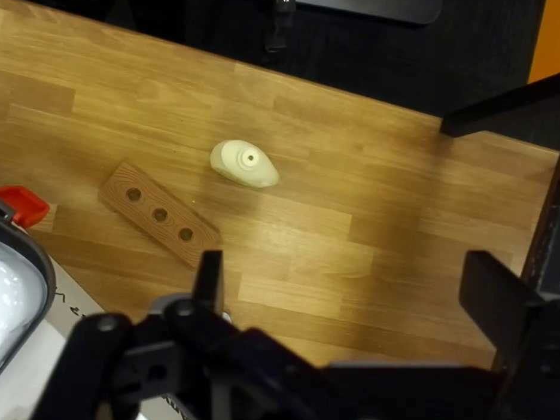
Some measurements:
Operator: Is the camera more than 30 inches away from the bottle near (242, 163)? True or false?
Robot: false
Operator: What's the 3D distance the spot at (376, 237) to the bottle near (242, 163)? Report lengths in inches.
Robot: 7.3
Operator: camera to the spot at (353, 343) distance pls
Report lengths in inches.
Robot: 17.9
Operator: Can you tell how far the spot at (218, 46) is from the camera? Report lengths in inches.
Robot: 44.9
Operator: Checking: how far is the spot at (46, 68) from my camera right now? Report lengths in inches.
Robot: 15.6
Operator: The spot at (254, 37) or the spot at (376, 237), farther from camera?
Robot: spot at (254, 37)
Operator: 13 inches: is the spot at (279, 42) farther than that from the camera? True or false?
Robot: true
